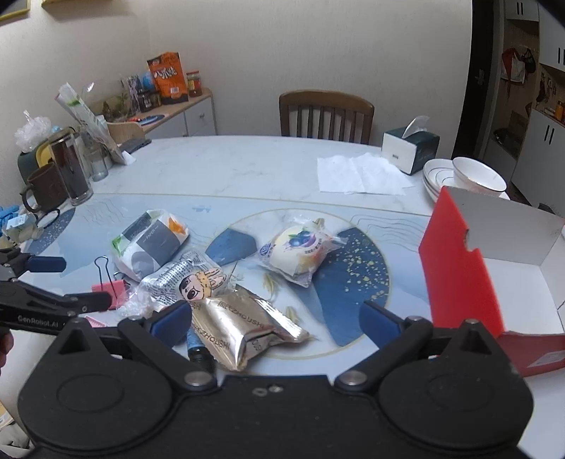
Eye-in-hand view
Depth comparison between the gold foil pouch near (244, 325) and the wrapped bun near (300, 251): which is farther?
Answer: The wrapped bun
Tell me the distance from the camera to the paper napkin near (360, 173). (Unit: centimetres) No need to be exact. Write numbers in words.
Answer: Fifty-one centimetres
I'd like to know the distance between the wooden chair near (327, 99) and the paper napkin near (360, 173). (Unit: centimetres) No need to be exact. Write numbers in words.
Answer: Seventy-nine centimetres
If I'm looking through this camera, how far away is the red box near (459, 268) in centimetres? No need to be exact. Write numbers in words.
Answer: Twenty-two centimetres
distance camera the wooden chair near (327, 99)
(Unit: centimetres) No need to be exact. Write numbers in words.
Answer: One hundred nine centimetres
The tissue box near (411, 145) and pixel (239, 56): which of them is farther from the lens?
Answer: Pixel (239, 56)
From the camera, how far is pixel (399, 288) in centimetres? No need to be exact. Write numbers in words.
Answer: Thirty centimetres
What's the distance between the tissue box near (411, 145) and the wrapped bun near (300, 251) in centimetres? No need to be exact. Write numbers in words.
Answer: Thirty-eight centimetres
